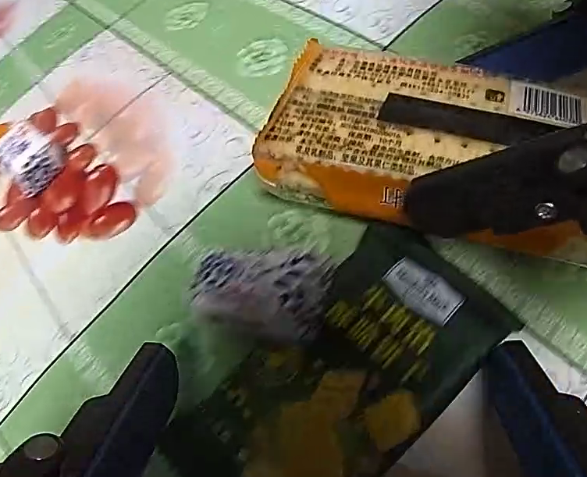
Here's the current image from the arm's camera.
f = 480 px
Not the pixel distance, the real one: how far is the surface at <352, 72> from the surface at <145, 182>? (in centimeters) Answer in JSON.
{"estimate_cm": 8.2}
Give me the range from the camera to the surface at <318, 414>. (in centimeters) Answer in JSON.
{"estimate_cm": 11.3}
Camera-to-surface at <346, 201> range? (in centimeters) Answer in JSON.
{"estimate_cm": 13.5}
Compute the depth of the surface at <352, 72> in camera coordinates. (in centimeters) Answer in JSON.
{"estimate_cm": 14.3}
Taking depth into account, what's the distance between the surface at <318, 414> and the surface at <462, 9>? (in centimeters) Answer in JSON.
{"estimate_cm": 16.9}
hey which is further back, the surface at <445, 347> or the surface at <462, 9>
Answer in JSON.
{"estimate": "surface at <462, 9>"}
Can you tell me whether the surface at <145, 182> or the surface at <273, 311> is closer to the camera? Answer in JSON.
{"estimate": "surface at <273, 311>"}
